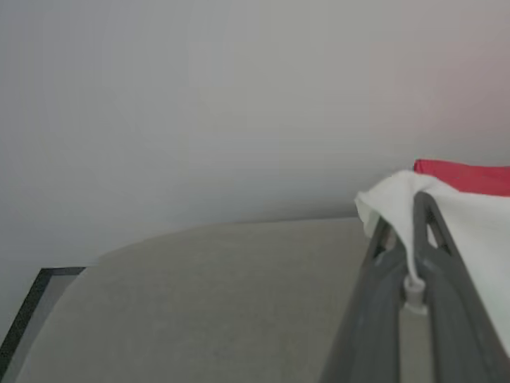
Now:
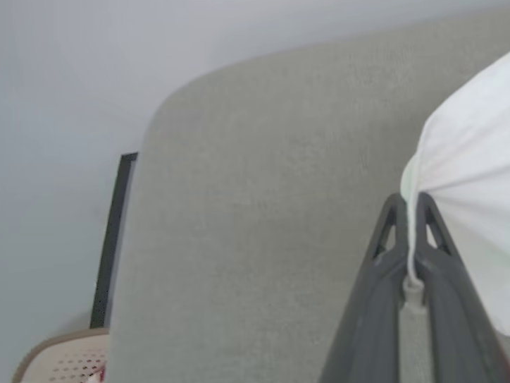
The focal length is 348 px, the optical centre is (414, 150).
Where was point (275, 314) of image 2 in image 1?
out of view
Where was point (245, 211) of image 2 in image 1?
out of view
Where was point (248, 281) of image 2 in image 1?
out of view
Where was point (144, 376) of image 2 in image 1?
out of view
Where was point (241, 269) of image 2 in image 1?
out of view
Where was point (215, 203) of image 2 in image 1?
out of view
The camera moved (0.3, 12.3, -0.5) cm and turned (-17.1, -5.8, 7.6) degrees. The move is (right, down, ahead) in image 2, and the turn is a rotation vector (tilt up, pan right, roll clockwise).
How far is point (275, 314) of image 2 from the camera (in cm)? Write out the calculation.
Same point in image 1: out of view, so can't triangulate
Estimated depth ≈ 22.6 cm
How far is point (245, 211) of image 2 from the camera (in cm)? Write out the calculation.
Same point in image 1: out of view, so can't triangulate
Estimated depth ≈ 25.6 cm
